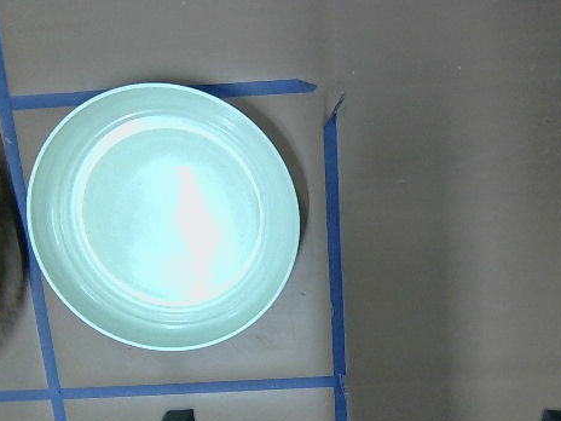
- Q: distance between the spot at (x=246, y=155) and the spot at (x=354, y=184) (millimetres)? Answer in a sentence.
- The distance from the spot at (x=246, y=155) to the spot at (x=354, y=184) is 85 mm.
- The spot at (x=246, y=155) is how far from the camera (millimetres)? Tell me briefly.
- The depth of the spot at (x=246, y=155) is 421 mm.
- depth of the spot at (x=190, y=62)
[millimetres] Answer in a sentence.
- Looking through the camera, the spot at (x=190, y=62) is about 418 mm away.
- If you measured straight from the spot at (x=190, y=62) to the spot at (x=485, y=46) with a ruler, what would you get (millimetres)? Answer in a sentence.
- A straight line from the spot at (x=190, y=62) to the spot at (x=485, y=46) would be 212 mm long.
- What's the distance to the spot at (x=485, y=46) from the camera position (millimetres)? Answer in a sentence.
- Along the camera's viewing axis, the spot at (x=485, y=46) is 403 mm out.
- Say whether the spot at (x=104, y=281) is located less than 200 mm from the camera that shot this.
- no
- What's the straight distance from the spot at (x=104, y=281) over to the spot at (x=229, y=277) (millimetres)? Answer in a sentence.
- The distance from the spot at (x=104, y=281) to the spot at (x=229, y=277) is 97 mm.
